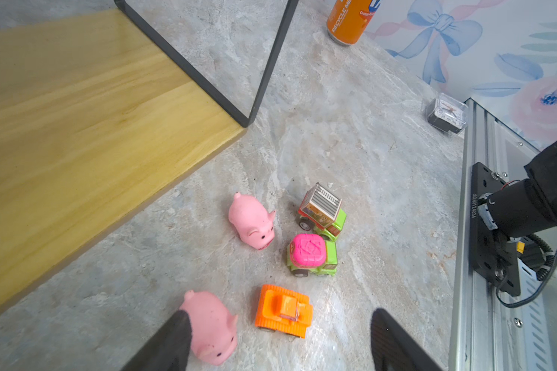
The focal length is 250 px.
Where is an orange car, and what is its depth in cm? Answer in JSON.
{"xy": [285, 309], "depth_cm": 18.0}
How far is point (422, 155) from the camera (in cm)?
39.2
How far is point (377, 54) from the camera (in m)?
0.493
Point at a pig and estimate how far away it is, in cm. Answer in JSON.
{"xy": [213, 344], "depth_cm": 16.0}
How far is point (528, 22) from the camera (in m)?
0.443
